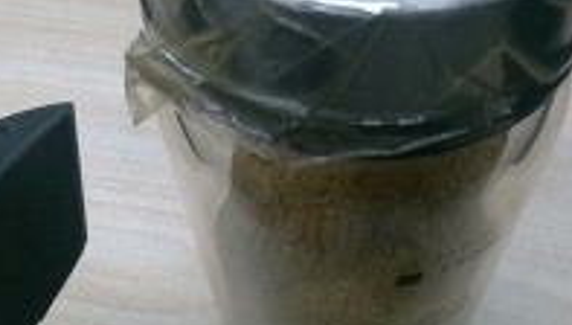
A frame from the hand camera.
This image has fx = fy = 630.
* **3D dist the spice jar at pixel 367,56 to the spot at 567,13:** 0.022 metres
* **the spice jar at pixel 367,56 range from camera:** 0.059 metres
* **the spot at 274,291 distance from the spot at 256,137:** 0.045 metres
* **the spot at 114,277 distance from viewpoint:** 0.167 metres
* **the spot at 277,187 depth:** 0.081 metres
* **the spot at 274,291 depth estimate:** 0.107 metres
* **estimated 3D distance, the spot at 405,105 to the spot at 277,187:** 0.024 metres
